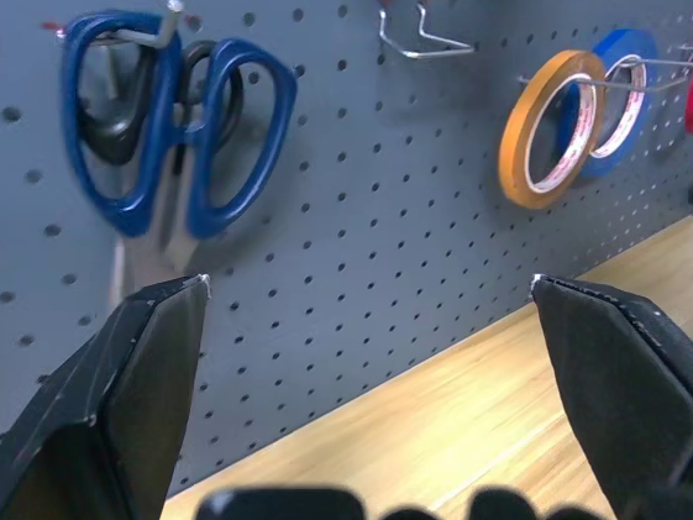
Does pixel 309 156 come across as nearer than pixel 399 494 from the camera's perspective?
Yes

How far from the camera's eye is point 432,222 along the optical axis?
1.094 ft

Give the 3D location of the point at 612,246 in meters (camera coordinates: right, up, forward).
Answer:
(0.284, 0.014, 0.525)

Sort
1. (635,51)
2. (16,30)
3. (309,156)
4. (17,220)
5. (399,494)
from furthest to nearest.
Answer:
(635,51)
(399,494)
(309,156)
(17,220)
(16,30)

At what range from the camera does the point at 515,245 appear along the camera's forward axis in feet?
1.342

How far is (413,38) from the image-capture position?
253mm

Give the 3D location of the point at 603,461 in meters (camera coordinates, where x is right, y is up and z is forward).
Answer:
(0.043, -0.034, 0.083)

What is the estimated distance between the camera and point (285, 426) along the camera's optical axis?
34.6 centimetres

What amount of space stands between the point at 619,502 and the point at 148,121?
167 mm

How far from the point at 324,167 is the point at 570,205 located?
0.269 meters

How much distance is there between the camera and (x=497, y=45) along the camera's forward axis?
29.0 cm

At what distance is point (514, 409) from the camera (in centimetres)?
37.3

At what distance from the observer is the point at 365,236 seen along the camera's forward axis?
0.301 metres

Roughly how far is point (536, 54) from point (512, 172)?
0.255ft

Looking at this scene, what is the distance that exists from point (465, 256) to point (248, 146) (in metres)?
0.207

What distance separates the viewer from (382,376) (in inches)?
15.24

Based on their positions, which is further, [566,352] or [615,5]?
[615,5]

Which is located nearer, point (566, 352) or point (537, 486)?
point (566, 352)

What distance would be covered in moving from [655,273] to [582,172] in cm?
20.3

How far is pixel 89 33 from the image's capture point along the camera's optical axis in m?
0.144

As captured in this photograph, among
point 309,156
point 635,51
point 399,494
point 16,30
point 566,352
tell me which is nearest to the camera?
point 566,352

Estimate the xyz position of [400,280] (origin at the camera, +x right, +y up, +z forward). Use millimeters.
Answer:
(38, -15, 343)

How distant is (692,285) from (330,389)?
39.9 centimetres
